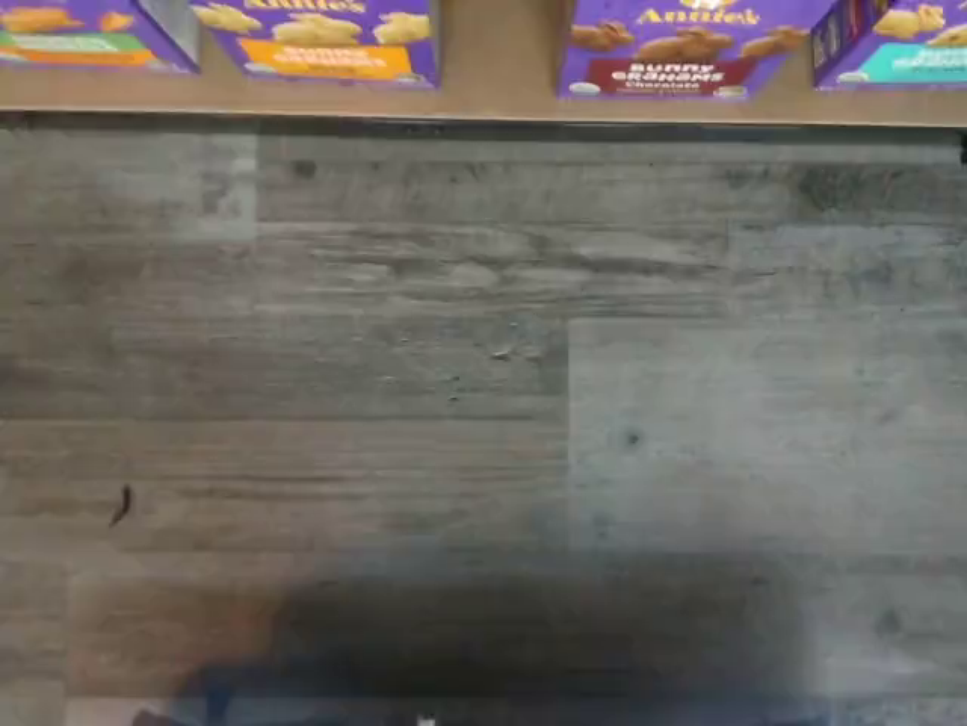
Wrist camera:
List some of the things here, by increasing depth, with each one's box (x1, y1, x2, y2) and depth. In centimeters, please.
purple snack box: [559, 0, 831, 100], 55.6 cm
purple snack box: [192, 0, 440, 88], 56.4 cm
purple snack box: [811, 0, 967, 89], 58.3 cm

